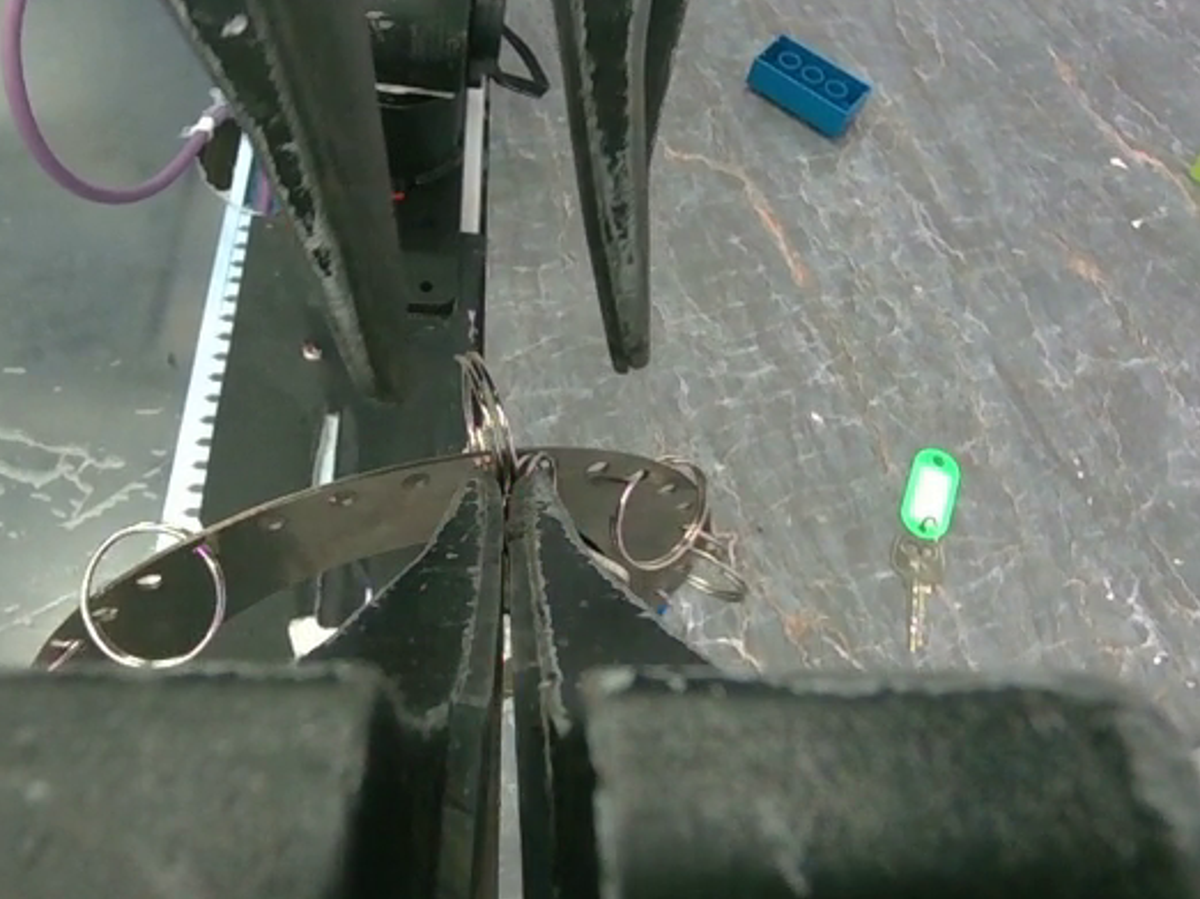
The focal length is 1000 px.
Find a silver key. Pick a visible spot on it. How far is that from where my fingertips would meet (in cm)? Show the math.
Where the fingertips would meet: at (508, 490), depth ~ 15.0 cm
Silver key: at (913, 557), depth ~ 44.5 cm
Ahead = object depth - fingertip depth = 44.5 - 15.0 = 29.5 cm
Right of the fingertips ~ 17.9 cm
Down from the fingertips ~ 6.4 cm
Total distance = sqrt(ahead**2 + right**2 + down**2) = sqrt(29.5**2 + 17.9**2 + 6.4**2) = 35.1 cm
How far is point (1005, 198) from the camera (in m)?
0.57
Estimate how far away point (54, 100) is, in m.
0.52
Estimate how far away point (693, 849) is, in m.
0.03
